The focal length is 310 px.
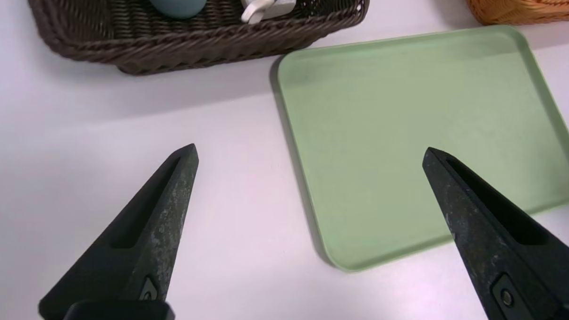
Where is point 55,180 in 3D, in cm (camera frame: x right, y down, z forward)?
(-23.4, 2.1, 30.9)

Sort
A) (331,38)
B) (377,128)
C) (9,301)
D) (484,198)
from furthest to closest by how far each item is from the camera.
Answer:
(331,38)
(377,128)
(9,301)
(484,198)

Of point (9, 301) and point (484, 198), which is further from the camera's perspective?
point (9, 301)

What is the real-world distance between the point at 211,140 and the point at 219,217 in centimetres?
8.6

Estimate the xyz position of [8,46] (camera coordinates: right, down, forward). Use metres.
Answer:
(-0.305, -0.125, 0.337)

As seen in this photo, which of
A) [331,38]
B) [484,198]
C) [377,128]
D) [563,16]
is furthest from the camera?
[563,16]

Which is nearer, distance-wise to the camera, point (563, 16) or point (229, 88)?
point (229, 88)

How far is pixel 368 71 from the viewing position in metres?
0.40

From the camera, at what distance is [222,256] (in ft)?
1.03

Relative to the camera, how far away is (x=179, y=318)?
0.29 metres

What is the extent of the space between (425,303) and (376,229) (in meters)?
0.10

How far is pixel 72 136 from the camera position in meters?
0.32

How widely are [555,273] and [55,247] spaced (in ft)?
1.21

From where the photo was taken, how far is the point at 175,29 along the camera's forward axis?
0.36 meters

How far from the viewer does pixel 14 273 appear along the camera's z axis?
0.928 feet

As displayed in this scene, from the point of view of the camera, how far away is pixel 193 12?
13.65 inches

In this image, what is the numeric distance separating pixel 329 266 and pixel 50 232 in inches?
11.23

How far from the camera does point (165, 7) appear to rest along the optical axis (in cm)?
33.3

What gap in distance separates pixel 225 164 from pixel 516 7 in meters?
0.41

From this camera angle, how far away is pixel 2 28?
342mm

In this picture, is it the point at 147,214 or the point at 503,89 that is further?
the point at 503,89

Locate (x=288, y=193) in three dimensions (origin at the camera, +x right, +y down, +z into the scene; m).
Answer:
(0.005, 0.038, 0.344)

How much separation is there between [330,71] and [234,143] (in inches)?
6.13
